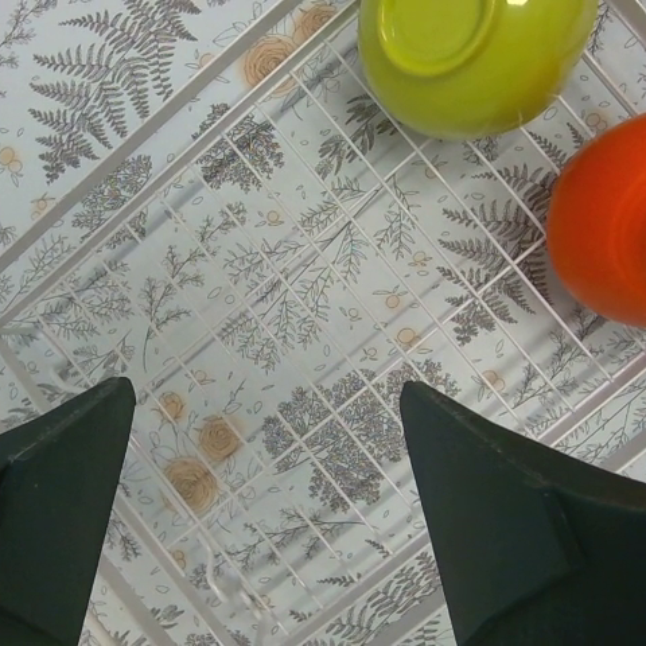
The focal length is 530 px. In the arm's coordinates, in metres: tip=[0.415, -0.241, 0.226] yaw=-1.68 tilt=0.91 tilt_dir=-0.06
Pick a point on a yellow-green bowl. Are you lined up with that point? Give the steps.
Yellow-green bowl: at (456, 67)
Going straight down, the gripper lands at: (288, 364)
Offset right in the picture: about 0.079 m
Offset up in the picture: about 0.136 m
Picture right, in the arm's axes = (cos(yaw), sin(yaw)) = (cos(-1.68), sin(-1.68)) = (-0.109, -0.994)
Picture up, in the arm's axes = (-sin(yaw), cos(yaw)) = (0.994, -0.109)
Move = offset right * picture right + offset up * picture up = 0.079 * (-0.109, -0.994) + 0.136 * (0.994, -0.109) = (0.127, -0.093) m
New position = tip + move = (0.415, -0.241) + (0.127, -0.093) = (0.542, -0.334) m
Length of the move = sqrt(0.127^2 + (-0.093)^2) = 0.157 m
Lined up (within 0.02 m)? 0.157 >= 0.02, so no
